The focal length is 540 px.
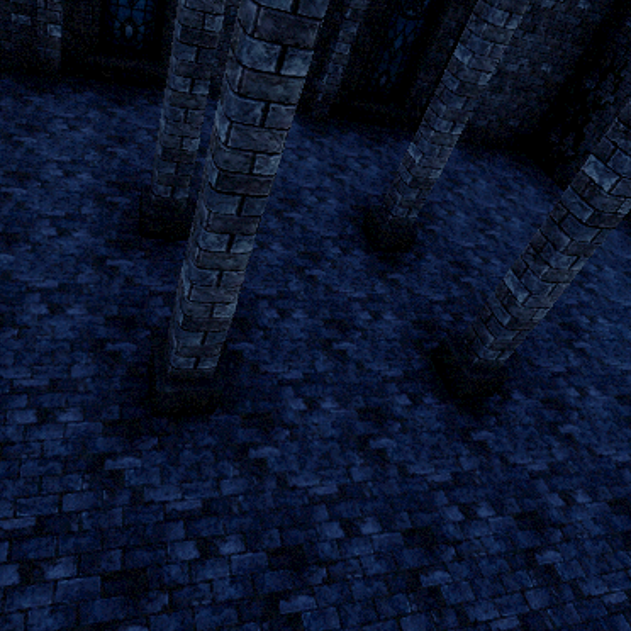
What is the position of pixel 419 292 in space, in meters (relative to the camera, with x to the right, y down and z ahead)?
(1.71, -0.43, 9.17)

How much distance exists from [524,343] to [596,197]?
3.86m

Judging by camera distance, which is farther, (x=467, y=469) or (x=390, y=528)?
(x=467, y=469)

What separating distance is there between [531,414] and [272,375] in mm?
3771

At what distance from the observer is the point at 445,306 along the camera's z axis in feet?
30.0

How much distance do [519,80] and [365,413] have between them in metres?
10.7

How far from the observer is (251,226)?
14.8 feet

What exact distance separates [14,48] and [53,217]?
4738mm

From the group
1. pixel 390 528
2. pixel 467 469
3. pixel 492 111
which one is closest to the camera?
pixel 390 528

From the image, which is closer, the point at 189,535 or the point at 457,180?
the point at 189,535

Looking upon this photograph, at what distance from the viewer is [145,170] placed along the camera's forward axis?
9.12m

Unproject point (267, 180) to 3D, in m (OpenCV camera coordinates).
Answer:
(-0.39, -1.09, 4.20)

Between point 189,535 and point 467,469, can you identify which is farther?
point 467,469

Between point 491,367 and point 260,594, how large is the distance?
4.09 metres

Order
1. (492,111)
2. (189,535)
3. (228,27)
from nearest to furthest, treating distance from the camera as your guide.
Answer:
(189,535)
(228,27)
(492,111)

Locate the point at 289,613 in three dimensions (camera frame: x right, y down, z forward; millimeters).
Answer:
(-257, 2627, 5203)

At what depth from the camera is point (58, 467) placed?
534cm

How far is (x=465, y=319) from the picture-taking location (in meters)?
9.05

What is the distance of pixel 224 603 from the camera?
16.6 ft

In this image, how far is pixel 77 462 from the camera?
5.43 meters

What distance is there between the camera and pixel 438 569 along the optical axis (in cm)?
597

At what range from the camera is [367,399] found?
7.21 m

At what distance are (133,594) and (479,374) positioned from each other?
4.81 m
